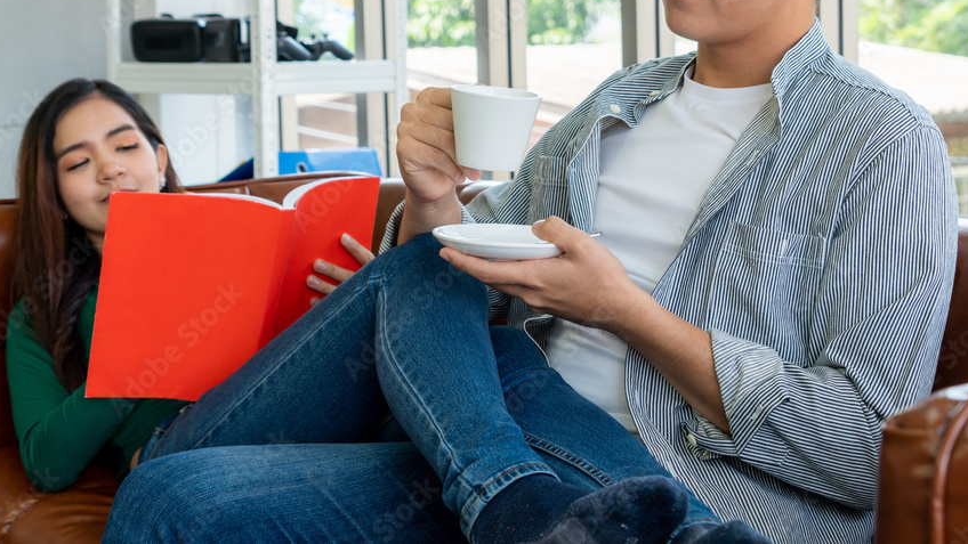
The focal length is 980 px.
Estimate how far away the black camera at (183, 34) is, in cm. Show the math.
Endpoints: (131, 37), (249, 37)
Actual size ≈ 29.9 cm
Size in the image = 249 − 131 = 118 px
Distance = focal length × actual size ÷ size in the image = 980 × 29.9 ÷ 118 = 248.3 cm
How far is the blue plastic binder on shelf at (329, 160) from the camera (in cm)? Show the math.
Endpoints: (278, 160), (379, 162)
Actual size ≈ 24.9 cm
Size in the image = √((379 − 278)² + (162 − 160)²) = 101 px
Distance = focal length × actual size ÷ size in the image = 980 × 24.9 ÷ 101 = 241.6 cm
